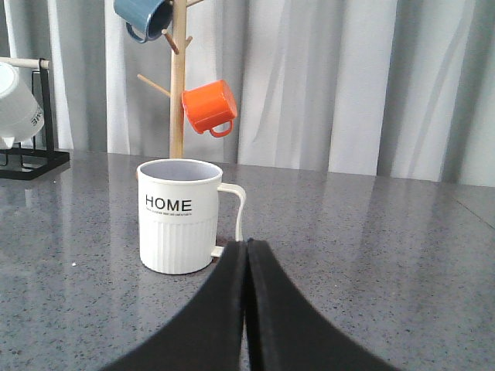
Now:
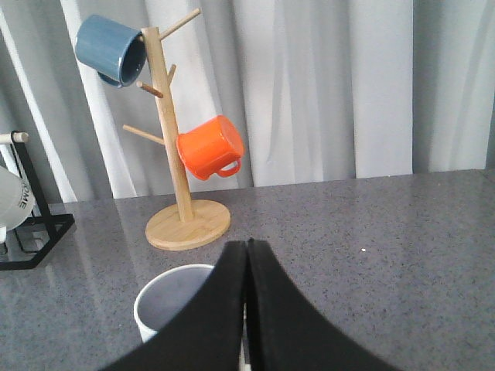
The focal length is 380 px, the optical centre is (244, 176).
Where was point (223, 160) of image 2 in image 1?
[219, 118]
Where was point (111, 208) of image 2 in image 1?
[104, 157]
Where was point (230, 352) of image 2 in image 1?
on the gripper
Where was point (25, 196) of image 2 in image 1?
[38, 116]
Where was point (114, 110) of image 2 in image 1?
[127, 70]
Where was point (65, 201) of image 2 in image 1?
[61, 147]
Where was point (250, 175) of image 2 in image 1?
[235, 152]
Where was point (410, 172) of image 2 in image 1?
[374, 174]
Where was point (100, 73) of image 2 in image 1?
[129, 25]
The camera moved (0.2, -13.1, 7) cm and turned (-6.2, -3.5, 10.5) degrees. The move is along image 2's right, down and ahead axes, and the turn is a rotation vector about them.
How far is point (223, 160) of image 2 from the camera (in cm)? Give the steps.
Match in image 1: (219, 118)
Lens distortion: small
Corrected for the turn = (219, 118) rotated by (6.2, 3.5, -10.5) degrees = (228, 79)
Parallax in y = 79 − 160 = -81 px
Pixels from centre = 79 − 176 = -97 px
Depth = (focal length × move down − pixels from centre × move ahead) / parallax = (380 × (-13.1) − (-97) × 7) / (-81) = (-4978 − (-679)) / (-81) = -4299 / (-81) = 53.1 cm
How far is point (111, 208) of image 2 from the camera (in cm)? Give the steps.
Match in image 1: (104, 157)
Lens distortion: small
Corrected for the turn = (104, 157) rotated by (6.2, 3.5, -10.5) degrees = (124, 140)
Parallax in y = 140 − 208 = -68 px
Pixels from centre = 140 − 176 = -36 px
Depth = (focal length × move down − pixels from centre × move ahead) / parallax = (380 × (-13.1) − (-36) × 7) / (-68) = (-4978 − (-252)) / (-68) = -4726 / (-68) = 69.5 cm
